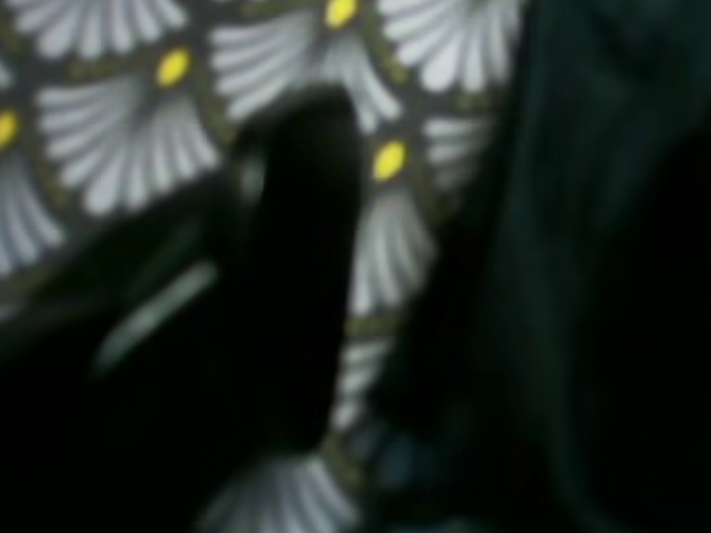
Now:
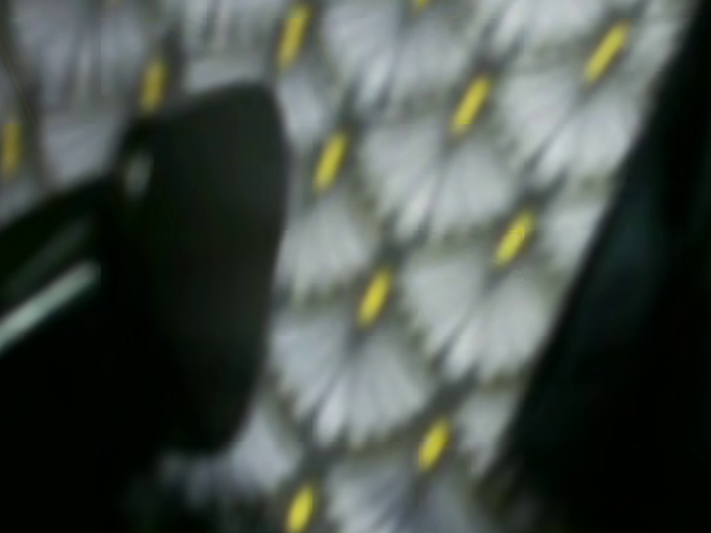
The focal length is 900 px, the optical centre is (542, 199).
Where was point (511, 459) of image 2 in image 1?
[380, 415]
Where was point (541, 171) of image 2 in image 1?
[430, 77]
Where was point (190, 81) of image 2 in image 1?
out of view
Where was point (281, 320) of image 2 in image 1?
hidden
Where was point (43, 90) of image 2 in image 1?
out of view
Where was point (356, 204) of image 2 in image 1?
[205, 115]
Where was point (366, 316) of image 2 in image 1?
hidden
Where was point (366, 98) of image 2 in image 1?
out of view
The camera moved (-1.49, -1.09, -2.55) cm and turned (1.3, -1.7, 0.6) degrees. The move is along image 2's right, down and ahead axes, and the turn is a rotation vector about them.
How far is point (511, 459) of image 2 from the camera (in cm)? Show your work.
In image 1: (380, 415)
Lens distortion: small
Corrected for the turn = (380, 415) rotated by (-1.3, 1.7, -0.6) degrees = (409, 437)
Parallax in x = 409 − 511 = -102 px
Pixels from centre = 409 − 542 = -133 px
Depth = (focal length × move right − pixels from centre × move ahead) / parallax = (900 × (-1.49) − (-133) × (-2.55)) / (-102) = (-1341 − 339.15) / (-102) = -1680.15 / (-102) = 16.5 cm
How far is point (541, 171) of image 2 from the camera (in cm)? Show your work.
In image 1: (430, 77)
Lens distortion: small
Corrected for the turn = (430, 77) rotated by (-1.3, 1.7, -0.6) degrees = (456, 99)
Parallax in x = 456 − 541 = -85 px
Pixels from centre = 456 − 542 = -86 px
Depth = (focal length × move right − pixels from centre × move ahead) / parallax = (900 × (-1.49) − (-86) × (-2.55)) / (-85) = (-1341 − 219.3) / (-85) = -1560.3 / (-85) = 18.4 cm
